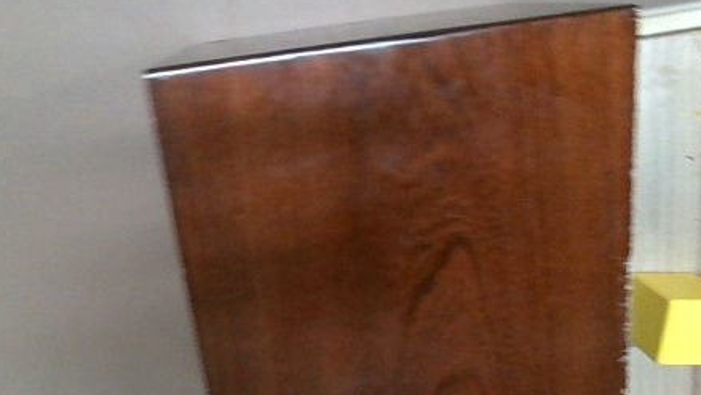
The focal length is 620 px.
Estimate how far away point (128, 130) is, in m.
0.539
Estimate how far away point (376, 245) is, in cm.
34.8
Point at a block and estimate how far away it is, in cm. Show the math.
Pixel: (685, 319)
Edge pixels: (685, 272), (685, 365)
Apparent size = 365 − 272 = 93 px
True size ≈ 6.5 cm
Depth = focal length × true size ÷ apparent size = 620 × 6.5 ÷ 93 = 43.3 cm
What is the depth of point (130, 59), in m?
0.522
